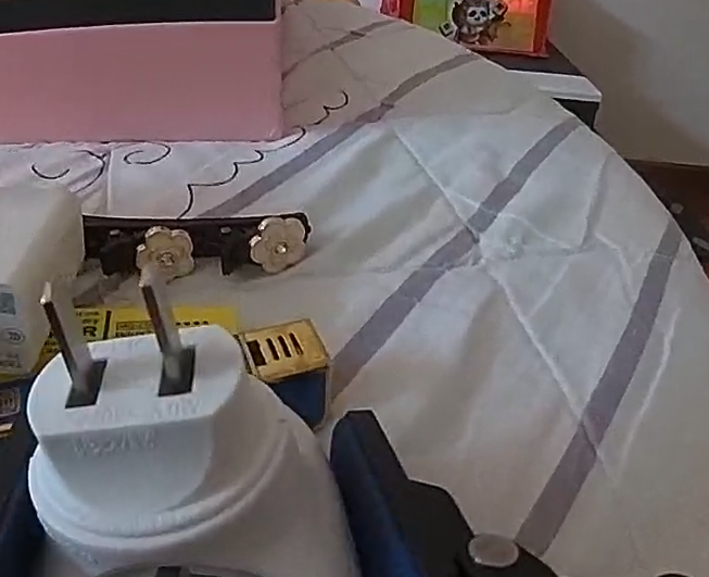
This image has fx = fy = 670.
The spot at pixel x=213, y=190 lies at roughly 8.3 inches from the camera.
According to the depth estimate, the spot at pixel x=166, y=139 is 9.4 inches from the camera.
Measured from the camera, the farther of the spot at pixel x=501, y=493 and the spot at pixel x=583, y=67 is the spot at pixel x=583, y=67.
